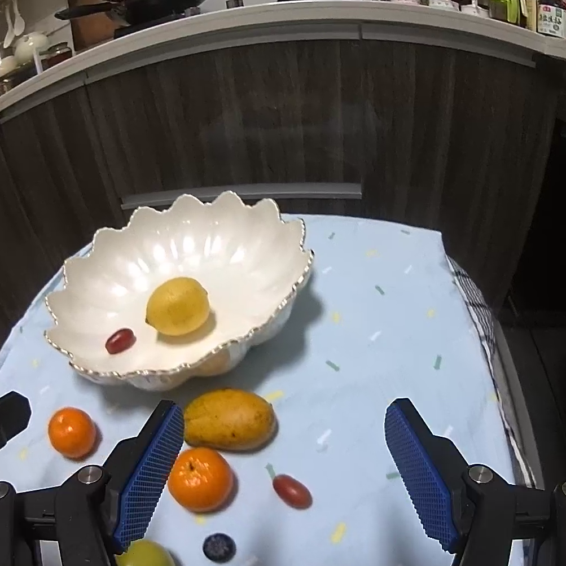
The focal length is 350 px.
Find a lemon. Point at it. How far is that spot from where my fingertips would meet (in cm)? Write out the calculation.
Where the fingertips would meet: at (287, 407), depth: about 12.9 cm
Lemon: at (176, 306), depth: about 30.6 cm
Ahead = object depth - fingertip depth = 30.6 - 12.9 = 17.7 cm
Right of the fingertips: about -9.9 cm
Down from the fingertips: about -4.2 cm
Distance = sqrt(ahead^2 + right^2 + down^2) = sqrt(17.7^2 + (-9.9)^2 + (-4.2)^2) = 20.7 cm
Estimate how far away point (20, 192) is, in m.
0.767
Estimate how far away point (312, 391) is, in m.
0.285
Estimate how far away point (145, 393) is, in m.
0.298
